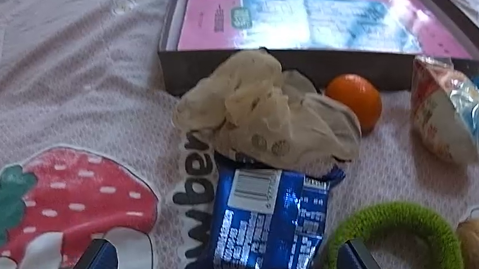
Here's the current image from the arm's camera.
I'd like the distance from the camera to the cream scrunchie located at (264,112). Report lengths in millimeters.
167

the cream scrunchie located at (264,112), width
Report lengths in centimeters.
8.6

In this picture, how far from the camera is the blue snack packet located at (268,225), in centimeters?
15.2

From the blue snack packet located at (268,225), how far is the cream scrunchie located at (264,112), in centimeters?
5.4

